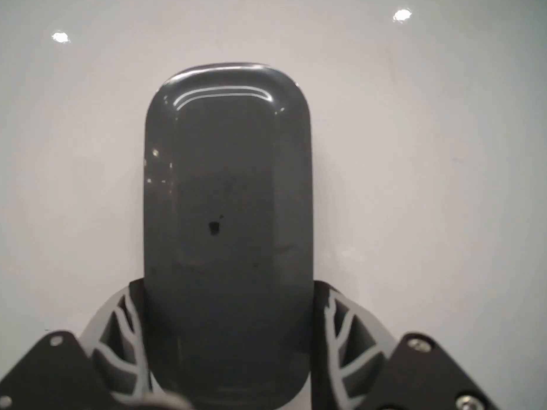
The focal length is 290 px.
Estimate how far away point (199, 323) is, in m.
0.097
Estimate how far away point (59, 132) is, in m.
0.118
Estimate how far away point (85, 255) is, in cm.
11.8
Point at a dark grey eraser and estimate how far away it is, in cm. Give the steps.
Location: (227, 236)
Edge pixels: (144, 239), (313, 238)
Size in the image = √((313 − 144)² + (239 − 238)²) = 169 px
True size ≈ 5.8 cm
Depth = focal length × true size ÷ size in the image = 290 × 5.8 ÷ 169 = 10.0 cm
